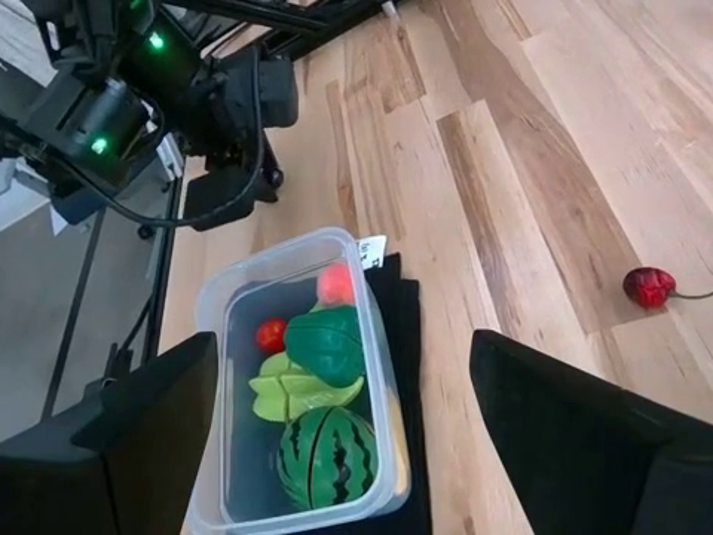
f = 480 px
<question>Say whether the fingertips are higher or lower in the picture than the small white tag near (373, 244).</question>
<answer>The fingertips are lower in the picture.</answer>
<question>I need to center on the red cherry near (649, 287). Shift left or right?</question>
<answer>Right, judging by the image.</answer>
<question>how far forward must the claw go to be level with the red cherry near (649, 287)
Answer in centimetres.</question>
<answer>Approx. 14.6 centimetres.</answer>
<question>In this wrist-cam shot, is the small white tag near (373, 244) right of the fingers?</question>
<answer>yep</answer>
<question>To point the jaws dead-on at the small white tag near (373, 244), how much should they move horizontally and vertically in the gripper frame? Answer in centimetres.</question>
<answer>It's 4.3 centimetres to the right and 6.4 centimetres down.</answer>
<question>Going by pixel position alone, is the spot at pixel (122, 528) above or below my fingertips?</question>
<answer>The spot at pixel (122, 528) appears below the fingertips in the frame.</answer>
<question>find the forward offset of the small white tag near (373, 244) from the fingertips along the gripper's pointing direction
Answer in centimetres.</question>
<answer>Approximately 27.8 centimetres.</answer>
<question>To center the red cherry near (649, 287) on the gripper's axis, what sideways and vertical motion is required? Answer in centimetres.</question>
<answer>The sideways and vertical offset from the gripper's axis to the red cherry near (649, 287) is 17.6 centimetres to the right and 4.6 centimetres down.</answer>
